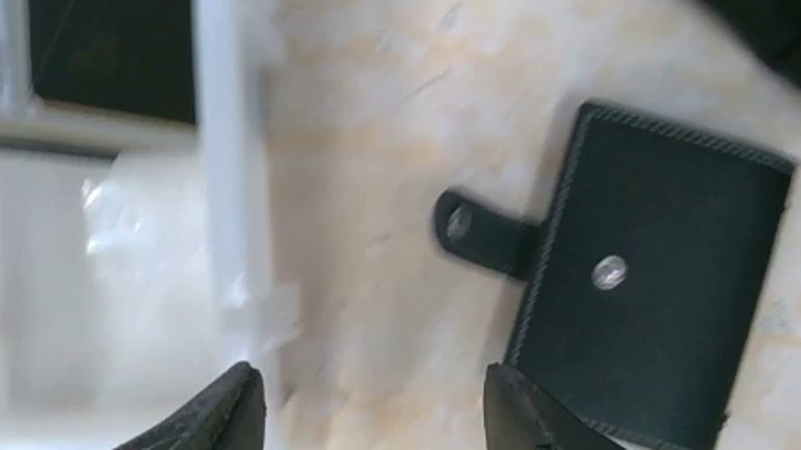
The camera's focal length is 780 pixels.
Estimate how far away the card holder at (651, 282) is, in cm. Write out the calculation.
True span: about 11.0 cm
Edge pixels: (434, 219), (753, 312)
Span in pixels = sqrt((753 - 434)^2 + (312 - 219)^2) = 332 px
Depth = focal length * true span / span in pixels = 780 * 11.0 / 332 = 25.8 cm
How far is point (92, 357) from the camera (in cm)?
27.9
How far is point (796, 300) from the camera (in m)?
0.268
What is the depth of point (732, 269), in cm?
25.3
